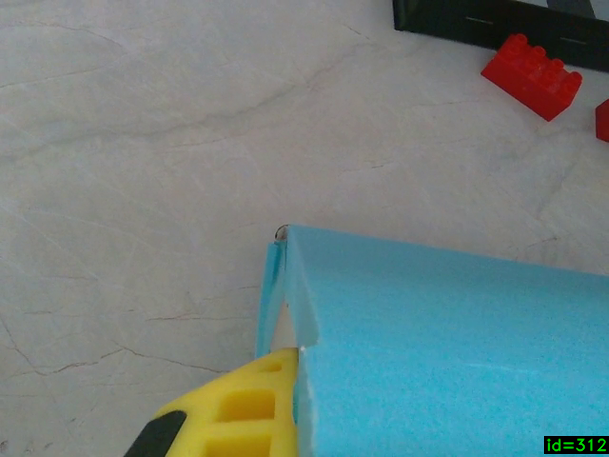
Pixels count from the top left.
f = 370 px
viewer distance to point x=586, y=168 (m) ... 0.27
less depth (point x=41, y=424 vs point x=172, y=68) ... point x=41, y=424
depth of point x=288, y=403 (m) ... 0.07
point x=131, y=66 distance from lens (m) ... 0.23
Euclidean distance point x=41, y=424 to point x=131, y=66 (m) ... 0.20
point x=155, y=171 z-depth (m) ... 0.21
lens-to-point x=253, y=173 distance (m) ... 0.22
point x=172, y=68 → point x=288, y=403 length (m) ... 0.23
